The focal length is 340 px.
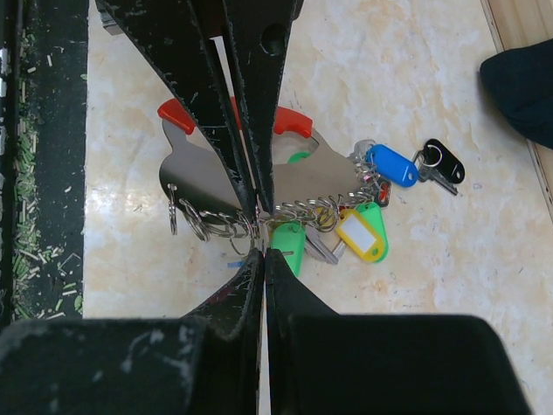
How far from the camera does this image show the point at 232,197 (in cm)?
15.1

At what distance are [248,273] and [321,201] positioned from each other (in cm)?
9.7

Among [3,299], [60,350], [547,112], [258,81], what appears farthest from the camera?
[547,112]

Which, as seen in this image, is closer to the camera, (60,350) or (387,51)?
(60,350)

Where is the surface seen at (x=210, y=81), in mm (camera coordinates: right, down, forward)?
(-19, -36, 97)

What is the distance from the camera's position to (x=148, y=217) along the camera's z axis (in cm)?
21.8

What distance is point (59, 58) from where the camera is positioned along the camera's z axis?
0.725 feet

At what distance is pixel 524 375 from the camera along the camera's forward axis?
30.9 centimetres

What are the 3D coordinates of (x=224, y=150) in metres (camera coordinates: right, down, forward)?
(-0.018, -0.020, 0.118)

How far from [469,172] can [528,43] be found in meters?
0.119

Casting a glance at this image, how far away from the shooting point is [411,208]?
279 mm

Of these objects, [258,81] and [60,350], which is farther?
[258,81]

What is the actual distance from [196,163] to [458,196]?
24.0cm

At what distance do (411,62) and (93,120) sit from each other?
24.7 cm

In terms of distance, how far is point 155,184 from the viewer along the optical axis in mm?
220

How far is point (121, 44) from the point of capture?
0.218 meters

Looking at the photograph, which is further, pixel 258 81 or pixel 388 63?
pixel 388 63

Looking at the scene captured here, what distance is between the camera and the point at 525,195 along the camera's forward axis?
0.319 metres

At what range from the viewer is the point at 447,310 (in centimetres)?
28.6

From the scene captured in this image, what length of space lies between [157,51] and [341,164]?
0.156 metres

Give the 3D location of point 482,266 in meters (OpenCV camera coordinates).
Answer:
(0.182, 0.052, 0.299)

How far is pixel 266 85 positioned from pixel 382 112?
19.8cm

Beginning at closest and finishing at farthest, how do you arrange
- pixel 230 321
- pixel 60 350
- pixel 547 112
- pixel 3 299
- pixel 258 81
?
1. pixel 60 350
2. pixel 230 321
3. pixel 258 81
4. pixel 3 299
5. pixel 547 112
